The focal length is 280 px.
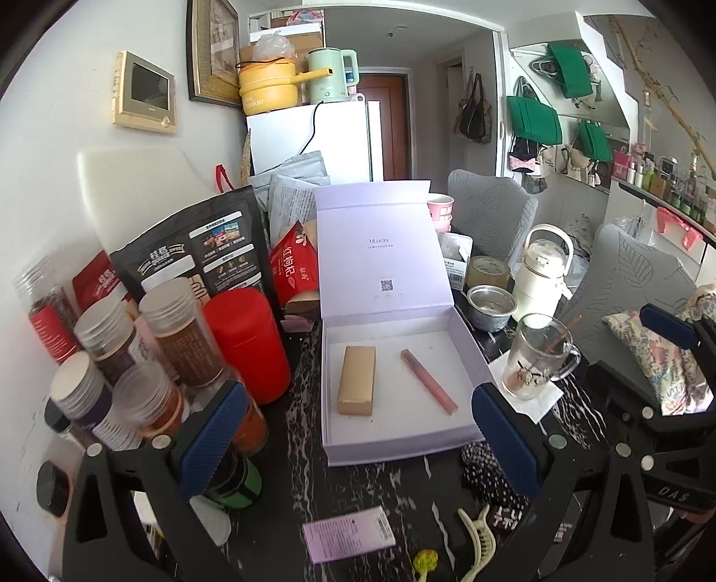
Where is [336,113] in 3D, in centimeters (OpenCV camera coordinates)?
(-7.3, -70.1, 83.7)

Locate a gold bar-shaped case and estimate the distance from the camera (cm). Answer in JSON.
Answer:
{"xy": [356, 380], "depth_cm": 35.4}

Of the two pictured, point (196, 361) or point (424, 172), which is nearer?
point (196, 361)

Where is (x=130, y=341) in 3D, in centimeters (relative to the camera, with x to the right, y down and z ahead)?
(-19.9, 3.4, 18.1)

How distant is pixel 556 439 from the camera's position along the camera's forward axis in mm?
60

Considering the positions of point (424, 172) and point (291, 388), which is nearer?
point (291, 388)

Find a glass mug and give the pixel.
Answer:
(534, 355)

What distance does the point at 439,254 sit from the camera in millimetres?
476

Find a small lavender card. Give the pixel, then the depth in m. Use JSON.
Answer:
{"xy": [349, 535], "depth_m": 0.208}

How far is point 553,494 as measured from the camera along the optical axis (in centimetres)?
4.2

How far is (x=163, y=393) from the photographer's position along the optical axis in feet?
0.548

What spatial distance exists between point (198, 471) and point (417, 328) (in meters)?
0.430

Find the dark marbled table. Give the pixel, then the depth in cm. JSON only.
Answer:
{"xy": [304, 389], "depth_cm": 39.5}

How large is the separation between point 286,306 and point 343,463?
0.284 m

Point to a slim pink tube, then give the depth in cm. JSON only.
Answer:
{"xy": [429, 381], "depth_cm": 37.4}

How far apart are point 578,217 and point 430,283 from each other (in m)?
2.144

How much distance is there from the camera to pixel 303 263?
47.7cm

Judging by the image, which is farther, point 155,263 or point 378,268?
point 378,268

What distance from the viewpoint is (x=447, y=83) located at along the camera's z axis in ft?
7.091

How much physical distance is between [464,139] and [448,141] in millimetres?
413

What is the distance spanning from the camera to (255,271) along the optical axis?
405mm

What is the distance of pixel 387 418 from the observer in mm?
342

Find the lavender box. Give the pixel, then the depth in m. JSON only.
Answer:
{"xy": [394, 440], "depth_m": 0.266}
